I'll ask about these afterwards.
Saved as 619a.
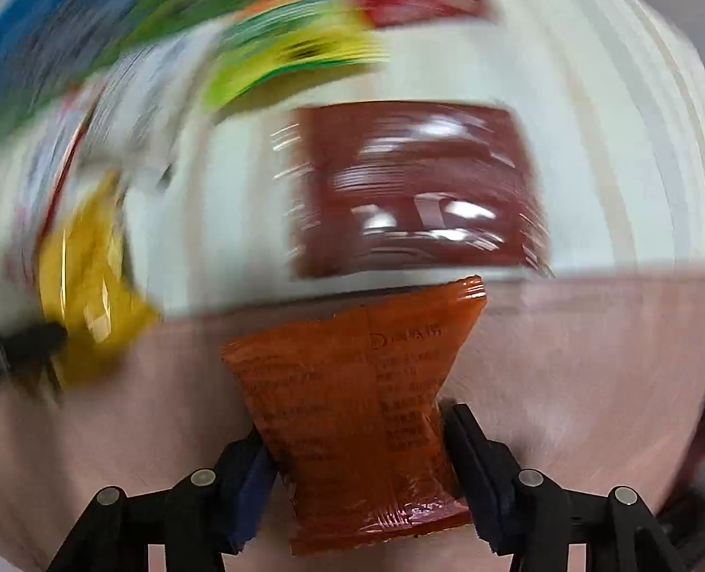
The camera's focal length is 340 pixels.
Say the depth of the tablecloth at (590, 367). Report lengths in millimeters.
105 millimetres.
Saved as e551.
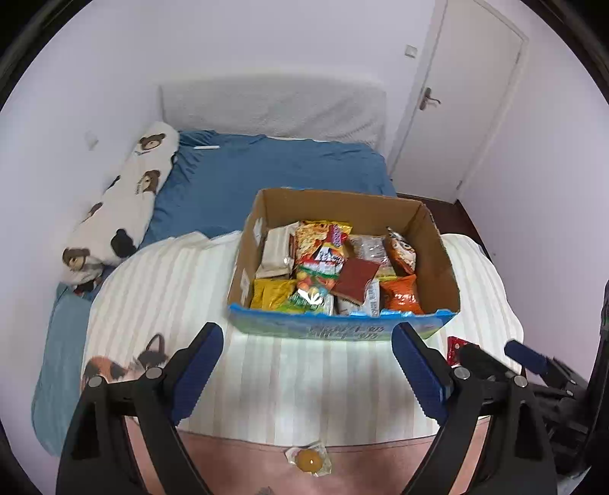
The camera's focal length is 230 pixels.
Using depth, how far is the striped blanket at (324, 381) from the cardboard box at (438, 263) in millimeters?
280 millimetres.
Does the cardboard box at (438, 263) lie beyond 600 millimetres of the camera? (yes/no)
No.
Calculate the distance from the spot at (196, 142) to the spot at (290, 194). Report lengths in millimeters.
1295 millimetres.
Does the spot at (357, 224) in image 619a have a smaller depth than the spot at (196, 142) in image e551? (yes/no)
Yes.
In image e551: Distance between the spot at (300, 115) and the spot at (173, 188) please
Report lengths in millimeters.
959 millimetres.
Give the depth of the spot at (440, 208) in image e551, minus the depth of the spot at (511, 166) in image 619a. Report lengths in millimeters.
1868 millimetres.
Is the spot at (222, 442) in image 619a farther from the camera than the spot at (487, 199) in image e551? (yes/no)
No.
